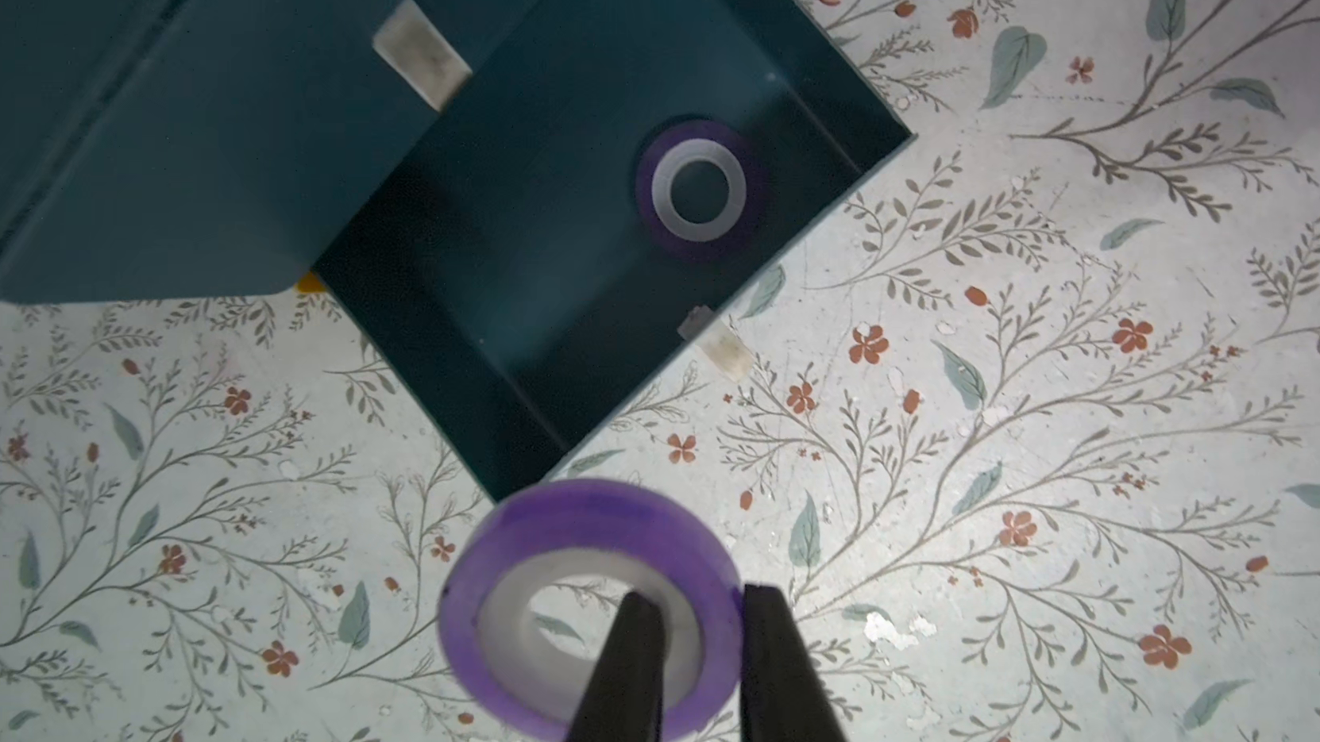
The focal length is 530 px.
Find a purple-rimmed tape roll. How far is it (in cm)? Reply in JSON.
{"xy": [701, 139], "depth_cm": 22.7}
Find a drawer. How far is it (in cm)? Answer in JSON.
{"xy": [506, 278], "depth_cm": 24.2}
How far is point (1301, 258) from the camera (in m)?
0.204
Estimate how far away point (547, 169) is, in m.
0.237
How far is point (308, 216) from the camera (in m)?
0.162
